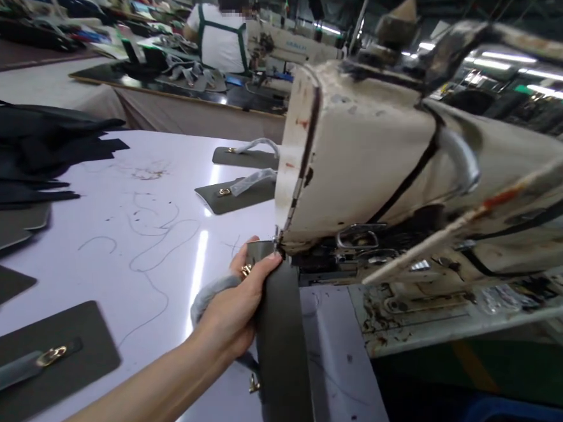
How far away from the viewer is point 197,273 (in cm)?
38.0

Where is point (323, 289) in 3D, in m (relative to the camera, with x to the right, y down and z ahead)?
(0.079, 0.194, 0.369)

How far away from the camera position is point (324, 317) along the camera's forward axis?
0.34 metres

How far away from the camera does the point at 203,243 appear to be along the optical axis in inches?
16.49

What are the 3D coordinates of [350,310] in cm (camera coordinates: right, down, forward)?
(12.3, 23.7, 34.6)

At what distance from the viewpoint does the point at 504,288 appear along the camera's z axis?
1.282 feet

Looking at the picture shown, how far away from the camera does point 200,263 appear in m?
0.39

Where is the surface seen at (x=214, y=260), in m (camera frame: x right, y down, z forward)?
(-0.117, 0.118, 0.398)

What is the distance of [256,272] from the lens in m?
0.23

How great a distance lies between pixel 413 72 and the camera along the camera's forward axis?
0.05m

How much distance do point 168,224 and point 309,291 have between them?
321 millimetres

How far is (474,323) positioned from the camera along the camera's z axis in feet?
1.15

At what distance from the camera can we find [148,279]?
0.37m
